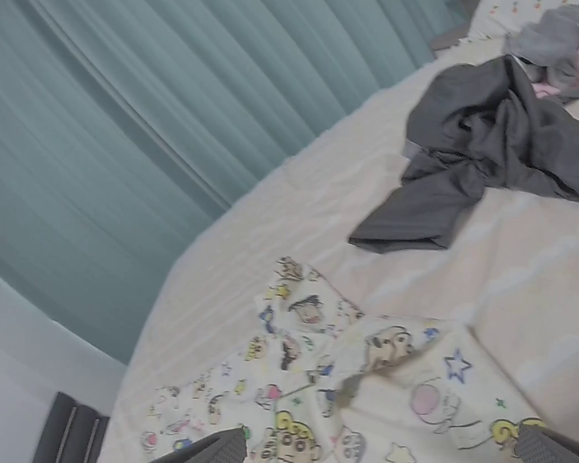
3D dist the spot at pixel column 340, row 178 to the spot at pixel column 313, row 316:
365mm.
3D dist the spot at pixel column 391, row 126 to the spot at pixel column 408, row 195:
397mm.
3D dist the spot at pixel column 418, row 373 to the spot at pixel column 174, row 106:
1534mm.
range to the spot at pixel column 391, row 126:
661mm.
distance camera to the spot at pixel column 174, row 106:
1378mm.
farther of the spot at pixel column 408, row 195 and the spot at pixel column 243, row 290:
The spot at pixel column 243, row 290.
